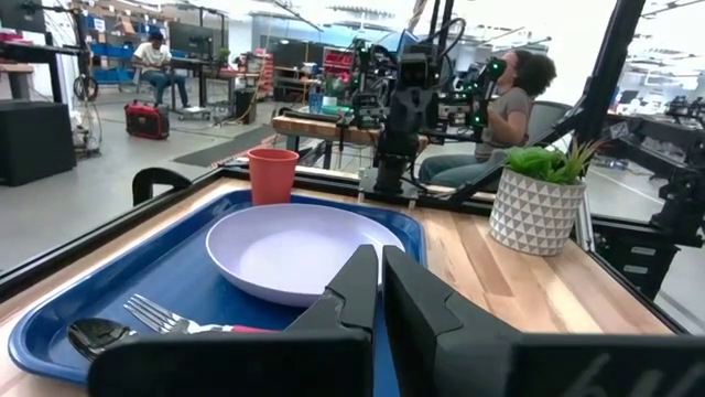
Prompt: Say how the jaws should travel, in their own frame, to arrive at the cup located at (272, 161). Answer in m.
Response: 0.133 metres left, 0.069 metres down and 0.418 metres forward

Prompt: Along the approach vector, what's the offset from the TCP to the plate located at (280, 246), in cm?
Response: 33.8 centimetres

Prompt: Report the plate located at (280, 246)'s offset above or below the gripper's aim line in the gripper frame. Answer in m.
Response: 0.167 metres down

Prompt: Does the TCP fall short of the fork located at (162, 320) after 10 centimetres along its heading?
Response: yes

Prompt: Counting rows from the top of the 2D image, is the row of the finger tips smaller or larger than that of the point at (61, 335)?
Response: smaller

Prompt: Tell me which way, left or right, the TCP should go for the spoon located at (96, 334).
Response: left

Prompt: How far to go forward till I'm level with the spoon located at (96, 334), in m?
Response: 0.137 metres

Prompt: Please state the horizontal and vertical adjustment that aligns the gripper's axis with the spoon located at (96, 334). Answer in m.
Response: 0.222 metres left and 0.146 metres down

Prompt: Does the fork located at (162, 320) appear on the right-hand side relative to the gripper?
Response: no

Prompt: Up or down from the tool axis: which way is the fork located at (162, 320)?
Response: down

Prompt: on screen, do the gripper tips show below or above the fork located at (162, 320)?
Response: above

